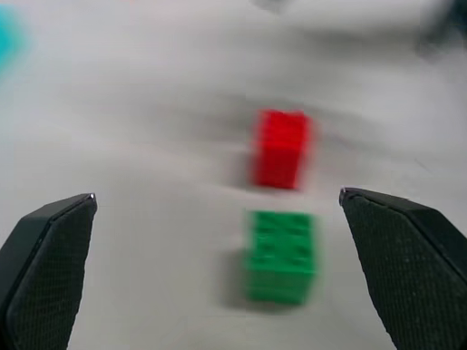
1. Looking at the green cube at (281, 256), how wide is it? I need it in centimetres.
Best guess: 2.9 cm.
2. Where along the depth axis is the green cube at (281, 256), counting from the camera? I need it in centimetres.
15.4 cm.
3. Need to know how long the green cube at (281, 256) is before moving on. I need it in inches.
I'd guess 1.8 in.
